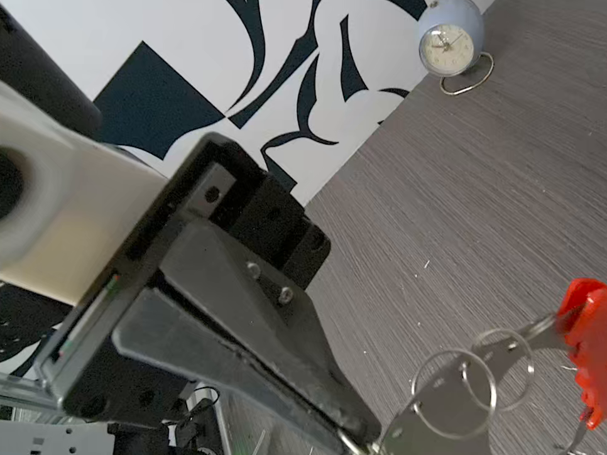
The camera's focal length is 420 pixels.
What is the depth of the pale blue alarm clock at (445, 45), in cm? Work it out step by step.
Physical span ≈ 8.1 cm
Edge pixels: (418, 52), (483, 37)
Span in the image = √((483 − 418)² + (52 − 37)²) = 67 px
Distance = focal length × physical span ÷ span in the image = 420 × 8.1 ÷ 67 = 50.8 cm
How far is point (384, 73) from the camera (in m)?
0.69
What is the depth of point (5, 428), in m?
0.38
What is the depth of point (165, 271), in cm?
13.1
